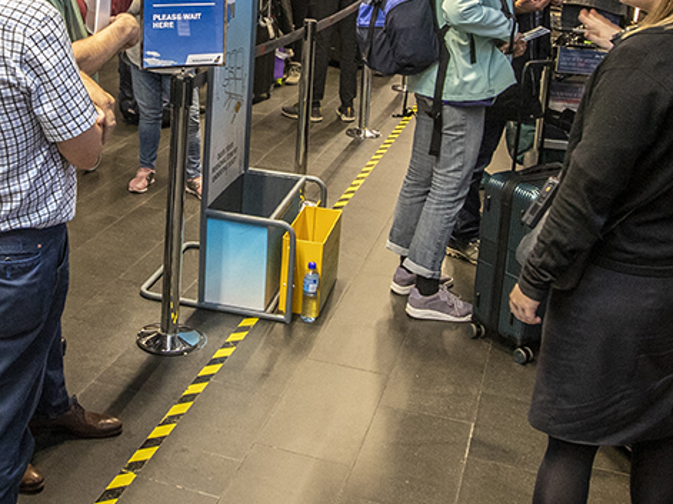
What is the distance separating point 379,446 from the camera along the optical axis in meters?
3.29

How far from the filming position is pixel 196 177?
5.81 metres

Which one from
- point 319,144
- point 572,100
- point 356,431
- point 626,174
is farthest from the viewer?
point 319,144

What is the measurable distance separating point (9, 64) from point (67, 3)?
0.79 meters

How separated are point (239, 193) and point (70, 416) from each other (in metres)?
1.43

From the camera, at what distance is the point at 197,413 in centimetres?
339

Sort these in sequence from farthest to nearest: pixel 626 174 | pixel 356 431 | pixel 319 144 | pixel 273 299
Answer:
pixel 319 144, pixel 273 299, pixel 356 431, pixel 626 174

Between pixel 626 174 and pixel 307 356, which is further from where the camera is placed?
pixel 307 356

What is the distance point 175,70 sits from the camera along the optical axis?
11.4 ft

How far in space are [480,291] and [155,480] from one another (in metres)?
1.63

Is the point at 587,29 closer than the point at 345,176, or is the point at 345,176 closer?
the point at 587,29

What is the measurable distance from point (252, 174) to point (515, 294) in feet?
7.71

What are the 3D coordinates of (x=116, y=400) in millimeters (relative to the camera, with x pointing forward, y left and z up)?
(3441, 748, -497)

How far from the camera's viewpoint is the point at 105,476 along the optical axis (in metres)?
3.01

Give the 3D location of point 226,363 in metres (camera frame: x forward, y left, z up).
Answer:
(3.75, 0.41, -0.40)

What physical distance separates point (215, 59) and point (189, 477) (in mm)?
1451

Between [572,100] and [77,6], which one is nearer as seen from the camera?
[77,6]

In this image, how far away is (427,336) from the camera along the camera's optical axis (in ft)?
13.5

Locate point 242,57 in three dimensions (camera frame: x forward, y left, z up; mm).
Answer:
(4028, 385, 792)

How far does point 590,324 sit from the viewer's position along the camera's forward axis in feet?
7.26

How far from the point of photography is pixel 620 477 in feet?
10.6

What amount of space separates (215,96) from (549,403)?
1.96m

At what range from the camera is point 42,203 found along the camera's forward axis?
2.17m
